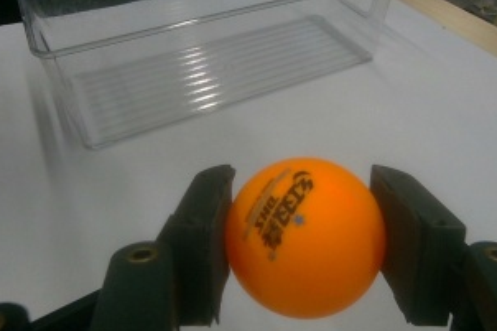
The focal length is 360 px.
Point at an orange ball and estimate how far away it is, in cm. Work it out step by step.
Location: (305, 221)
Edges: (306, 158), (306, 317)
Size in the image = 317 − 158 = 159 px
Real size ≈ 3.5 cm
Depth = focal length × real size / size in the image = 360 × 3.5 / 159 = 7.9 cm
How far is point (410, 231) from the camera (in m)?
0.07
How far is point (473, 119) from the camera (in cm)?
27.7
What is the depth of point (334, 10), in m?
0.26
